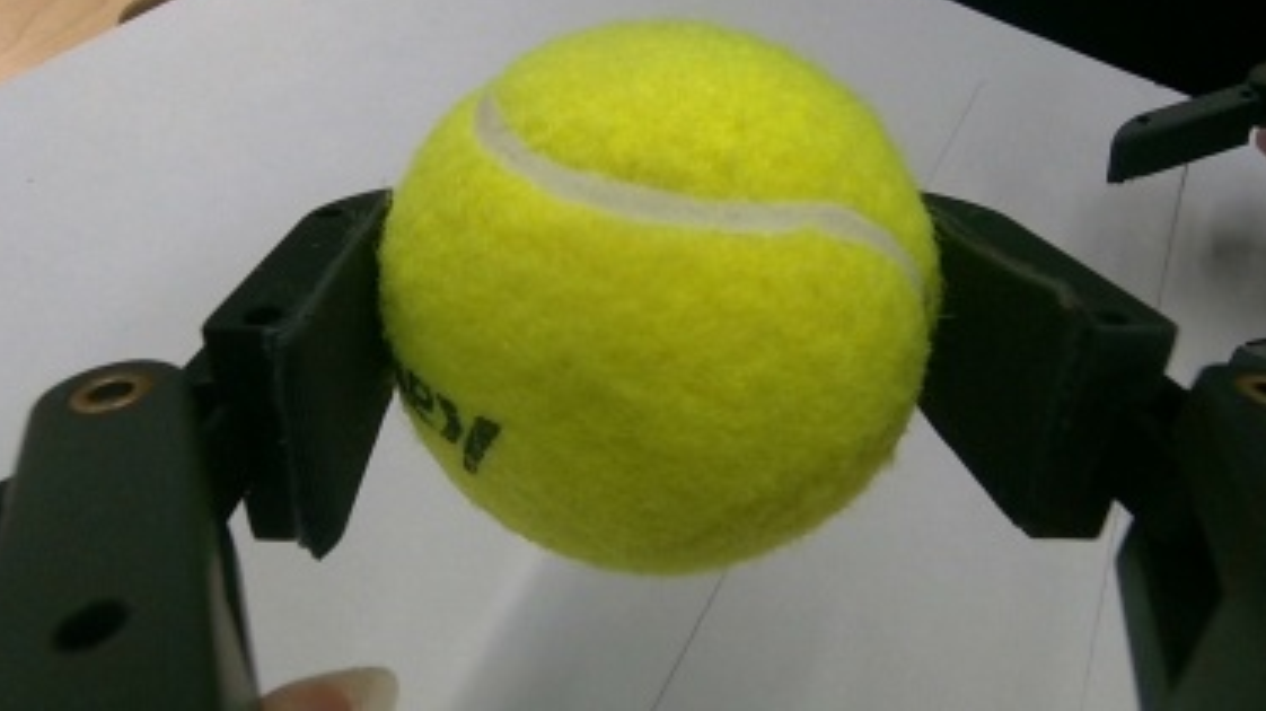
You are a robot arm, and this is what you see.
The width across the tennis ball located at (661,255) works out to 6.6 cm.
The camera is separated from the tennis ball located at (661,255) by 7.3 cm.
